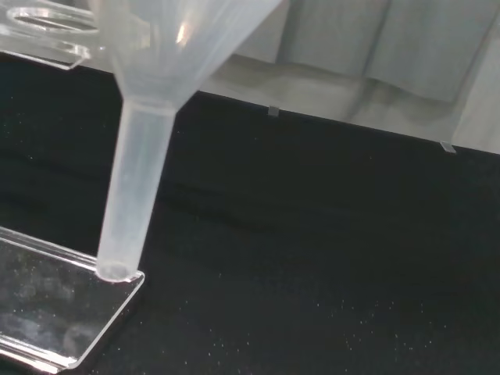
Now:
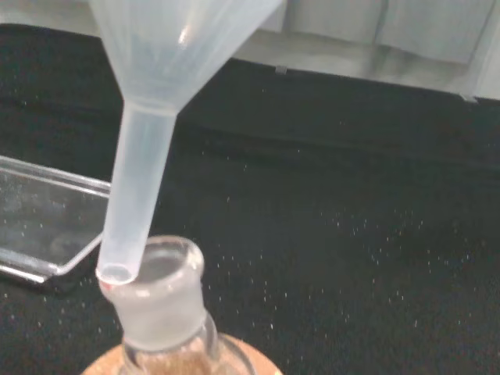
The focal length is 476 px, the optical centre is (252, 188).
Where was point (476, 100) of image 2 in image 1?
[454, 149]
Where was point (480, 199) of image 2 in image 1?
[448, 276]
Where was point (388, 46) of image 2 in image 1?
[377, 80]
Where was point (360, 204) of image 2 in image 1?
[341, 282]
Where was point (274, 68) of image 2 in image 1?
[267, 109]
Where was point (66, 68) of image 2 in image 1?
[69, 112]
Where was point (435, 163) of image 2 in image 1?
[411, 232]
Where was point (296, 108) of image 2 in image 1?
[286, 163]
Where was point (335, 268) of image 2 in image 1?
[315, 359]
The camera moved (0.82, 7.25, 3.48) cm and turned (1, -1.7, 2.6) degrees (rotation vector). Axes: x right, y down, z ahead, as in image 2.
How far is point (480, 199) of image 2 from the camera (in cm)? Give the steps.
In image 1: (448, 276)
Lens distortion: small
With the camera's turn undone = (448, 276) rotated by (-1, 1.7, -2.6) degrees = (469, 276)
Shift in y = 276 − 199 = 77 px
Pixels from centre = 276 − 188 = 88 px
Depth = (focal length × move down − pixels from centre × move ahead) ÷ shift = (476 × 7.25 − 88 × 3.48) ÷ 77 = (3451 − 306.24) ÷ 77 = 3144.76 ÷ 77 = 40.8 cm
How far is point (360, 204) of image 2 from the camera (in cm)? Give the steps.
In image 1: (341, 282)
Lens distortion: small
With the camera's turn undone = (341, 282) rotated by (-1, 1.7, -2.6) degrees = (360, 287)
Shift in y = 287 − 204 = 83 px
Pixels from centre = 287 − 188 = 99 px
Depth = (focal length × move down − pixels from centre × move ahead) ÷ shift = (476 × 7.25 − 99 × 3.48) ÷ 83 = (3451 − 344.52) ÷ 83 = 3106.48 ÷ 83 = 37.4 cm
